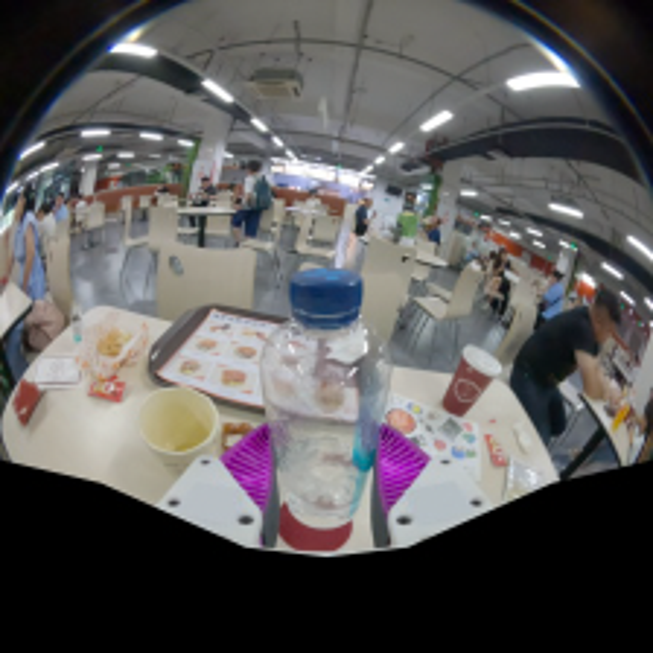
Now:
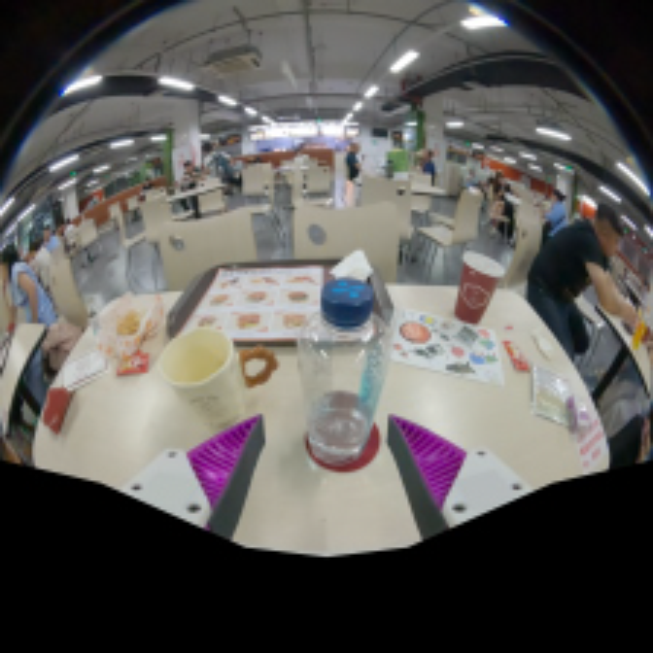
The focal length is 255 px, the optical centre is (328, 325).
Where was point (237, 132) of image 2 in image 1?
[259, 160]
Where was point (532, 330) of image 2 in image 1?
[514, 424]
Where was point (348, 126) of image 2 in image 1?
[365, 179]
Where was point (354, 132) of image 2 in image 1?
[369, 186]
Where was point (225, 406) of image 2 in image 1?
hidden
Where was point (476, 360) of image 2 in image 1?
[456, 454]
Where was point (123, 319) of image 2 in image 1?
[106, 335]
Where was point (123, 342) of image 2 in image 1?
[101, 362]
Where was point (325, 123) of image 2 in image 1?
[343, 171]
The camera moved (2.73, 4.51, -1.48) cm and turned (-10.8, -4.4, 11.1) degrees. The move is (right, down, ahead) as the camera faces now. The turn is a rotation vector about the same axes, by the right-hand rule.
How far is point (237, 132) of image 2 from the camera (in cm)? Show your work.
In image 1: (259, 160)
Lens distortion: too large to triangulate
Estimated depth ≈ 507.6 cm
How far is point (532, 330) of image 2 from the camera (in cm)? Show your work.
In image 1: (514, 424)
Lens distortion: too large to triangulate
Estimated depth ≈ 44.1 cm
